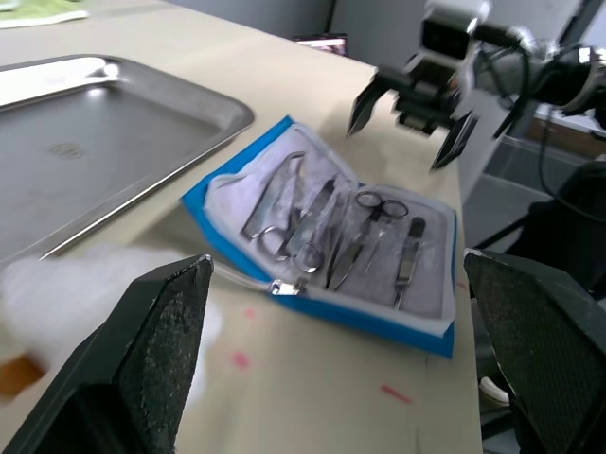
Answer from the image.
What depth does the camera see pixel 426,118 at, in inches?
14.1 in
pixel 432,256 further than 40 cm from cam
No
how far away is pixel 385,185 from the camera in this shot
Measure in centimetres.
34.8 cm
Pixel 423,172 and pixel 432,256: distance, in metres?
0.148 m
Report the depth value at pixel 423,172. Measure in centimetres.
39.5 cm
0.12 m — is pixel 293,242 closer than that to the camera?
No
